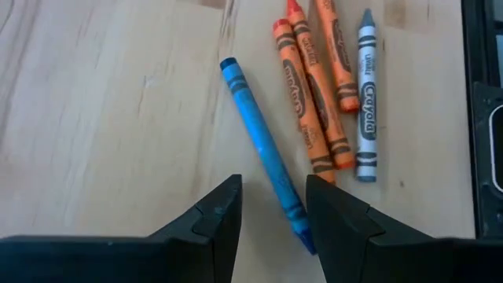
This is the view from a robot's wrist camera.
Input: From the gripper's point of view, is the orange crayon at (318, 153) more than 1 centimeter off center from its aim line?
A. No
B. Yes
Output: B
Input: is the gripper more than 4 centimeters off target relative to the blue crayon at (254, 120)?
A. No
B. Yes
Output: A
